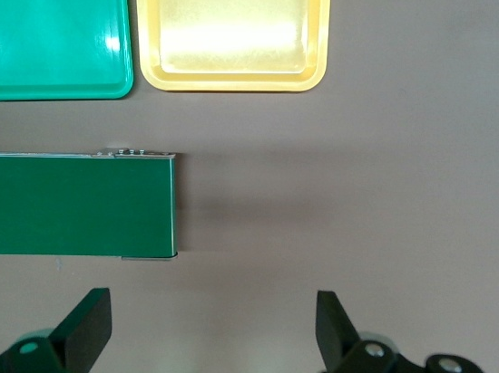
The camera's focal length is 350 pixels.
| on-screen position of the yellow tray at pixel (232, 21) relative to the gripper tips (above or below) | above |
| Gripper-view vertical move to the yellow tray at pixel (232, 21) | up |
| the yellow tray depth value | 510 millimeters |
